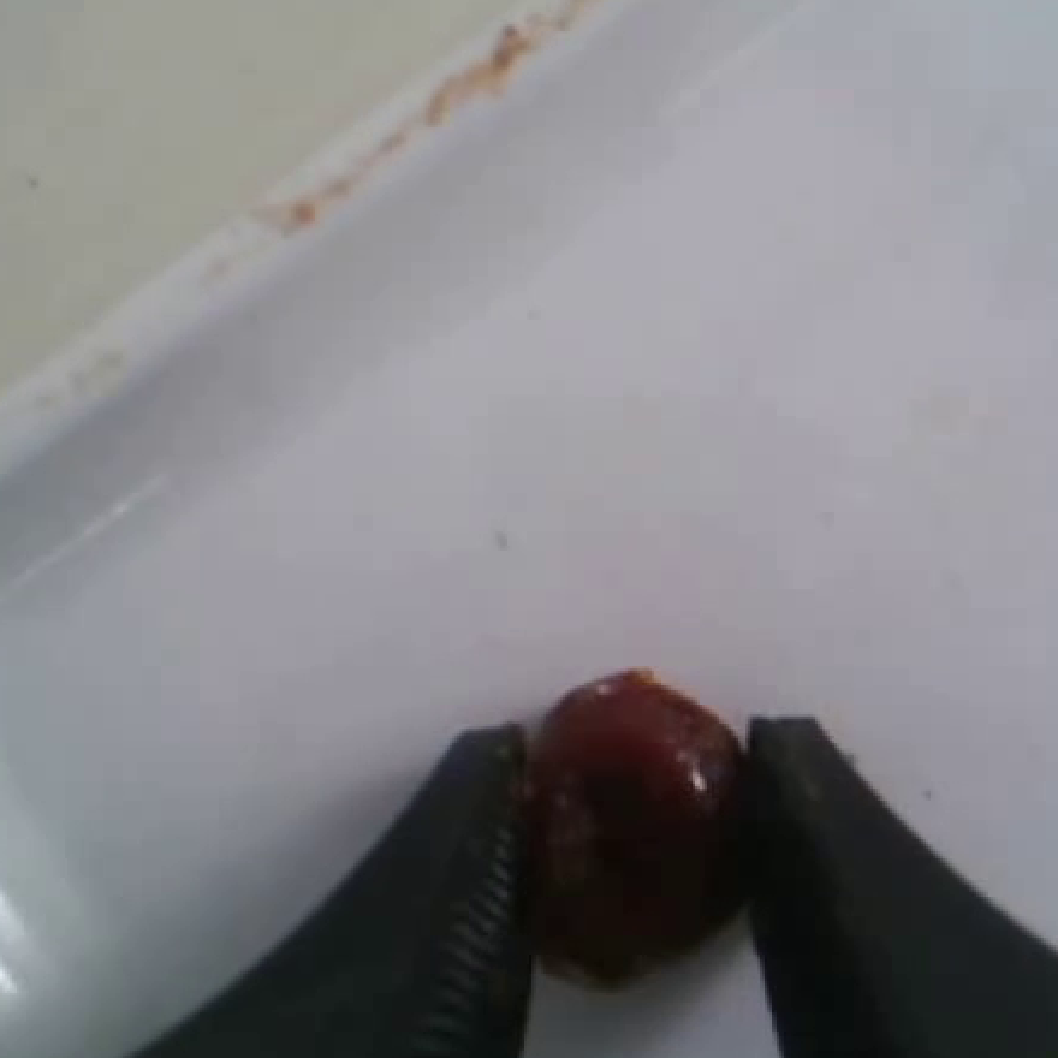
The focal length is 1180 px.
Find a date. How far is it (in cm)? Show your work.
Position in the image: (623, 852)
Endpoints: (630, 672), (635, 977)
Size in pixels = √((635 - 630)² + (977 - 672)²) = 305 px
Real size ≈ 2.9 cm
Distance from the camera = focal length × real size / size in pixels = 1180 × 2.9 / 305 = 11.2 cm
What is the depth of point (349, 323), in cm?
12.4
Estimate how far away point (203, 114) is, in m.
0.125
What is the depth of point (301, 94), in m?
0.125
